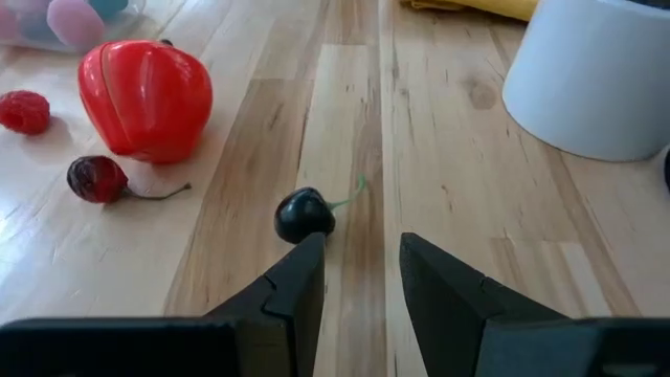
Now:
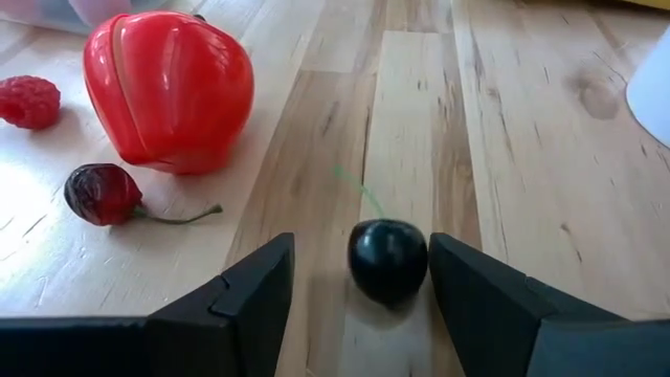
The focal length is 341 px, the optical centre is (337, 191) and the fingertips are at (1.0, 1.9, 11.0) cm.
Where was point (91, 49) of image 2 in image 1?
[84, 69]
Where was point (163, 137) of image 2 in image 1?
[144, 134]
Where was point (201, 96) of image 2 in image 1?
[171, 102]
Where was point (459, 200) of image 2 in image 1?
[370, 172]
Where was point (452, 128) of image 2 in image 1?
[370, 120]
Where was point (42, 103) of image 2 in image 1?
[37, 112]
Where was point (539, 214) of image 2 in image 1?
[427, 179]
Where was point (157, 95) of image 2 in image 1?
[137, 102]
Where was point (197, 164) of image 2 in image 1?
[170, 154]
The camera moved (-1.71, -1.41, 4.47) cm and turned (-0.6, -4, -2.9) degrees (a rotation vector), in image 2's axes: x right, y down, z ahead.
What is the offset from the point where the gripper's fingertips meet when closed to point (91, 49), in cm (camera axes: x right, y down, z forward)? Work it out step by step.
Same point in image 1: (84, 69)
Lens distortion: small
With the camera's turn undone = (84, 69) rotated by (0.6, 4, 2.9) degrees = (124, 59)
Disparity in x = 124 − 91 = 33 px
Pixels from centre = 124 − 337 = -213 px
Depth = (focal length × move right − pixels from centre × move ahead) ÷ disparity = (341 × (-1.71) − (-213) × 4.47) ÷ 33 = (-583.11 − (-952.11)) ÷ 33 = 369 ÷ 33 = 11.2 cm
Right of the camera = (x − centre x) × depth ÷ focal length = (91 − 337) × 11.2 ÷ 341 = -8.1 cm
Down from the camera = (y − centre y) × depth ÷ focal length = (49 − 191) × 11.2 ÷ 341 = -4.7 cm
From the fingertips = (right, down, depth) − fingertips = (-8.1, -4.7, 11.2) − (1.0, 1.9, 11.0) = (-9.1, -6.6, 0.2) cm
If I closed now, would that point be between the fingertips? no
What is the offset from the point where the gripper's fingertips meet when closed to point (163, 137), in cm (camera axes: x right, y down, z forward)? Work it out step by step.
Same point in image 1: (144, 134)
Lens distortion: small, but the shift is too small to rely on once the turn is undone
Estimated depth ≈ 11.4 cm
Right of the camera = (x − centre x) × depth ÷ focal length = (163 − 337) × 11.4 ÷ 341 = -5.8 cm
Down from the camera = (y − centre y) × depth ÷ focal length = (137 − 191) × 11.4 ÷ 341 = -1.8 cm
From the fingertips = (right, down, depth) − fingertips = (-5.8, -1.8, 11.4) − (1.0, 1.9, 11.0) = (-6.8, -3.7, 0.4) cm
If I closed now, would that point be between the fingertips? no
